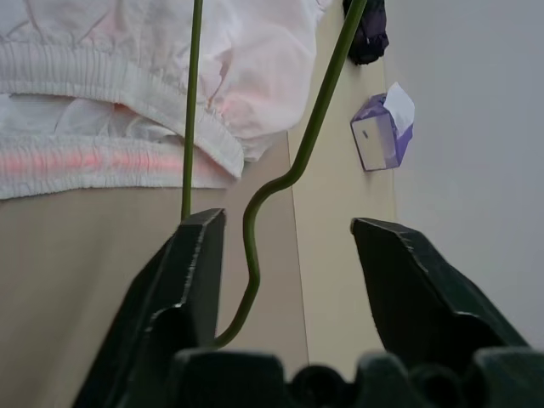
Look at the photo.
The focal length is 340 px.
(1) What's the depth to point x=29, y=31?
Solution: about 161 mm
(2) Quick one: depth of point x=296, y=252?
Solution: about 373 mm
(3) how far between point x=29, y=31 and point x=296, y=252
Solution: about 292 mm
